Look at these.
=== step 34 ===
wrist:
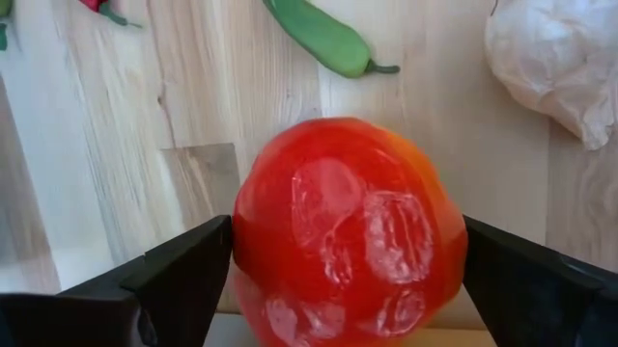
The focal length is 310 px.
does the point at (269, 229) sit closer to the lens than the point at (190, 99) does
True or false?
True.
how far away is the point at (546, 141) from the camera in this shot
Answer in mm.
120mm.
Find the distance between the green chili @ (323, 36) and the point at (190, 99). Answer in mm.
71mm.
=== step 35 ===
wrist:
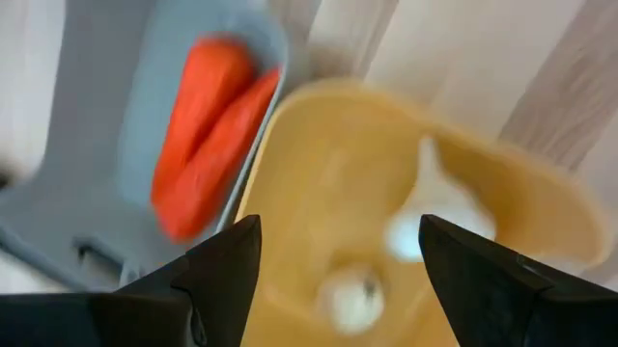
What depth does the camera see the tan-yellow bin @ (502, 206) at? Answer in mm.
181mm.
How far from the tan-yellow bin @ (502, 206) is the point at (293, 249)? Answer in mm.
146mm.
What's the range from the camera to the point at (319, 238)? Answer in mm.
236mm.
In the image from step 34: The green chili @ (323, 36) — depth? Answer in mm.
119mm.
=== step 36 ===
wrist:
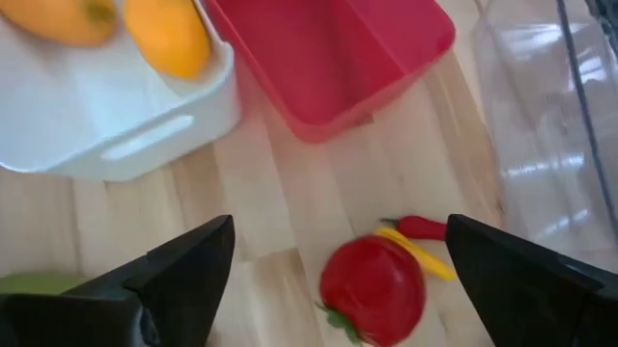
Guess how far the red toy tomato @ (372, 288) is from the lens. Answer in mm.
175mm.
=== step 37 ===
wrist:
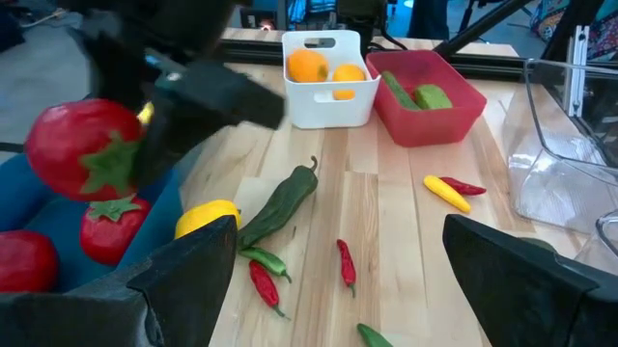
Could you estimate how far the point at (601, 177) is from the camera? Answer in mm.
286mm.
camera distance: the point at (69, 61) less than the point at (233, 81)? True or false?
False.
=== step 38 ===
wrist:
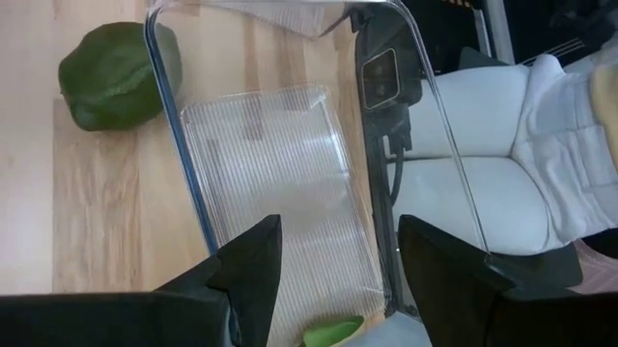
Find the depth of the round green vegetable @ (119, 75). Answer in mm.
174mm.
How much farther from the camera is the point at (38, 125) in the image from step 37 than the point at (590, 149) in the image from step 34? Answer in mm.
65mm.
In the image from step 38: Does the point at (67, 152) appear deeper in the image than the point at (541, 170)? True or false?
False.
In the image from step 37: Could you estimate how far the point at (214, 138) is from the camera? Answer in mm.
469mm.
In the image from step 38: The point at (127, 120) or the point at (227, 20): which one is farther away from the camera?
The point at (227, 20).
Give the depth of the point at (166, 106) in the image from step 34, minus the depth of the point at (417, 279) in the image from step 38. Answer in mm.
63mm.
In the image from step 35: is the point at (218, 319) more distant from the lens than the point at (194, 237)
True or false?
False.
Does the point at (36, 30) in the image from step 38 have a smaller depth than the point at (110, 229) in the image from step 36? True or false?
True.
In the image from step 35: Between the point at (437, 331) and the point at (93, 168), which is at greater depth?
The point at (93, 168).
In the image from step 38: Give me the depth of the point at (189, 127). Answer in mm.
227mm.
